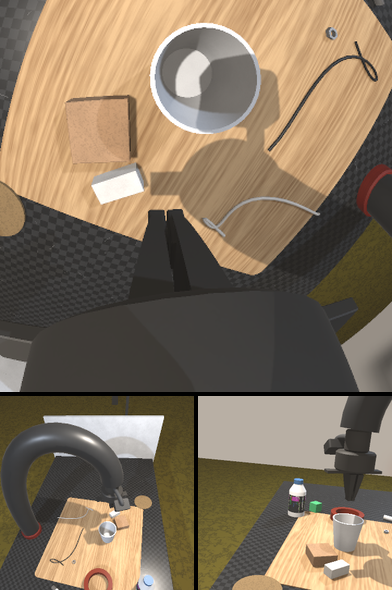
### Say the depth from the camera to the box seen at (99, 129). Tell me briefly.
Somewhere near 0.199 meters.

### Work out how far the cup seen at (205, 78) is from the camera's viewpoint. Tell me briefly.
Close to 0.215 meters.

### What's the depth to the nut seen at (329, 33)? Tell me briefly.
0.207 meters, roughly.

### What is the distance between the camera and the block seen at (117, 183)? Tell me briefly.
Looks like 0.234 meters.

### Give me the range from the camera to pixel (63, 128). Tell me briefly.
Close to 0.212 meters.

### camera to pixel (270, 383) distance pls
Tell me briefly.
Close to 0.024 meters.

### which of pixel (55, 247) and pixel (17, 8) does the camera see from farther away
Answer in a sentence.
Pixel (55, 247) is farther.

